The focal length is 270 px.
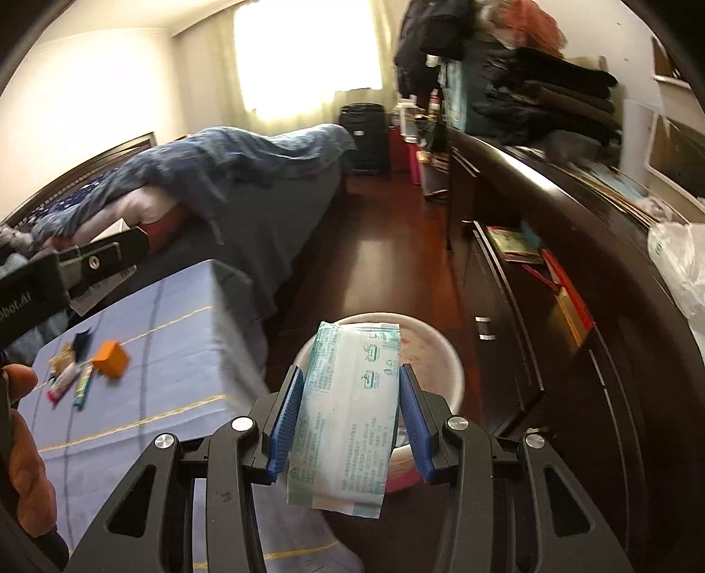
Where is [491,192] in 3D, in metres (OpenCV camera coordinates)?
(0.428, -0.330, 0.677)

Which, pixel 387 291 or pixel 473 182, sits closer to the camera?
pixel 473 182

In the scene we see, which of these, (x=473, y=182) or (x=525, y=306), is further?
(x=473, y=182)

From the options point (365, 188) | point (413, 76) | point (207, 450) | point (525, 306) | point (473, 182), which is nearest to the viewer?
point (207, 450)

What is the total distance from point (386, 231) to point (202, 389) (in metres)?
1.454

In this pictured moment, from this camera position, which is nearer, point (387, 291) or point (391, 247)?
point (387, 291)

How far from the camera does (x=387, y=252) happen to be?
1366 millimetres

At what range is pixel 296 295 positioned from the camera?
3.839 feet

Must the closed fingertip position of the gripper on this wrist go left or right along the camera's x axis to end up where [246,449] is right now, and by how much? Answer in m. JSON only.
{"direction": "left", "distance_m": 0.030}

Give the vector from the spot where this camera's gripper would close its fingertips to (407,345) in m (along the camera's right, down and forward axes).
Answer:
(0.092, 0.031, 0.290)

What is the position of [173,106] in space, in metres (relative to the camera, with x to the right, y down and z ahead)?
(-2.124, -2.378, 2.070)

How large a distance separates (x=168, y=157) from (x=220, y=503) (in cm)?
61.1

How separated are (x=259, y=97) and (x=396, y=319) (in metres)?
3.169

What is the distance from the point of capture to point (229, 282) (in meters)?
0.531

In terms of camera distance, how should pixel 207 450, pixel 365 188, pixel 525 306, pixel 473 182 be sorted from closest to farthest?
pixel 207 450 < pixel 525 306 < pixel 473 182 < pixel 365 188

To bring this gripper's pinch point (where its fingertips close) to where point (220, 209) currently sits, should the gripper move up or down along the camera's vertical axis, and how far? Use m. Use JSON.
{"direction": "up", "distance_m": 0.240}

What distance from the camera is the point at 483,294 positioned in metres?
0.702

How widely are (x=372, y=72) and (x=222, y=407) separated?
3043 millimetres

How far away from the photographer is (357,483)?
0.270ft

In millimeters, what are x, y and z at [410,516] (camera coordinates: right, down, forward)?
(146, 509, 481)

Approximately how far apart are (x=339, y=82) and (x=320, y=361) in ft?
10.035

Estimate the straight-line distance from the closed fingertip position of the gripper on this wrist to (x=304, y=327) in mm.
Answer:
912

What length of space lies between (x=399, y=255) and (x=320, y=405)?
1.295 metres

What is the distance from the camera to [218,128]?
562mm

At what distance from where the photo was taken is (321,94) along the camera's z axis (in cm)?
221.4

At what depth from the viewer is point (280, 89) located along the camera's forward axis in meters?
2.191

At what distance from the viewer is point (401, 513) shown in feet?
1.606
